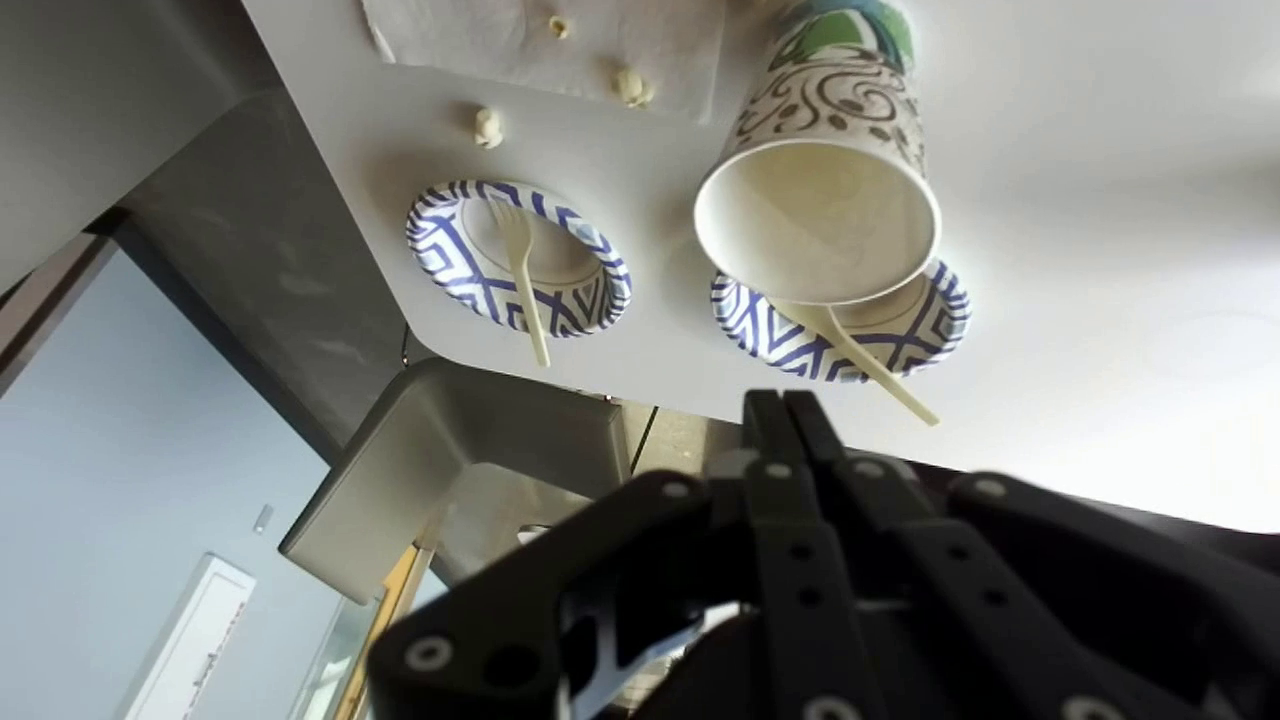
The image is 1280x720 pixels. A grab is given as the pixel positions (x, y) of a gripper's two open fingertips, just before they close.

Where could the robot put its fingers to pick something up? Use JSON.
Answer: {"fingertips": [[496, 258], [563, 242]]}

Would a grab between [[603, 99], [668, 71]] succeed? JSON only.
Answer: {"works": true}

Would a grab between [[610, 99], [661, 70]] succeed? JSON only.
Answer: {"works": true}

